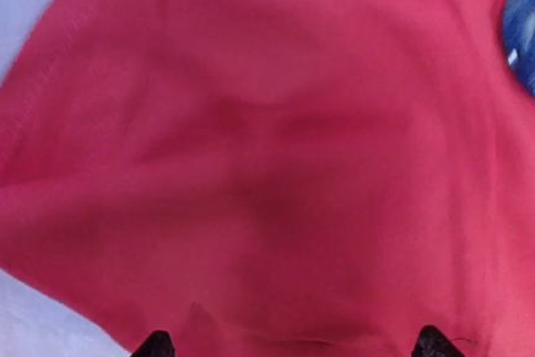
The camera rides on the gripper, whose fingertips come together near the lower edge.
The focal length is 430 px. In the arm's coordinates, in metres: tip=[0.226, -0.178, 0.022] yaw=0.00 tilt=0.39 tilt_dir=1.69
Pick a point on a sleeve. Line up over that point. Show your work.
Sleeve: at (201, 160)
Where the gripper would land: (296, 312)
Offset right in the picture: about -0.026 m
Offset up in the picture: about 0.043 m
Picture right, in the arm's axes = (cos(yaw), sin(yaw)) = (cos(0.00), sin(0.00)) = (1.000, 0.000)
Picture up, in the arm's axes = (-sin(yaw), cos(yaw)) = (0.000, 1.000)
Move = offset right * picture right + offset up * picture up = -0.026 * (1.000, 0.000) + 0.043 * (0.000, 1.000) = (-0.026, 0.043) m
Goal = tip + move = (0.226, -0.178) + (-0.026, 0.043) = (0.200, -0.135) m
Length of the move = sqrt((-0.026)^2 + 0.043^2) = 0.050 m
Lined up to begin with (within 0.02 m)? 0.050 >= 0.02, so no
